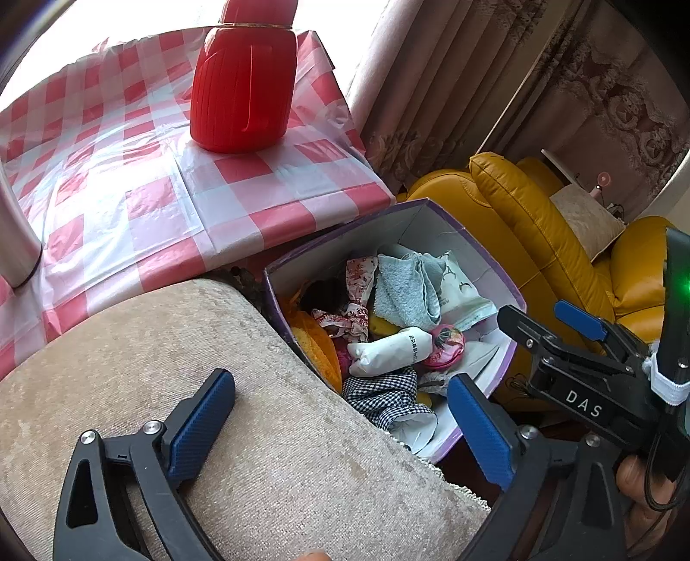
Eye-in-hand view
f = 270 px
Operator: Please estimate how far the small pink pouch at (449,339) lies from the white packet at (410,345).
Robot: Around 3.0 inches
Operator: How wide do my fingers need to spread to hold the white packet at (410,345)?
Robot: Around 1.4 inches
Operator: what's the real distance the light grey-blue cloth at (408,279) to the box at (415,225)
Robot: Around 6.3 inches
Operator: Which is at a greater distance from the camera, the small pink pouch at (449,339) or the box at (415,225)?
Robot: The box
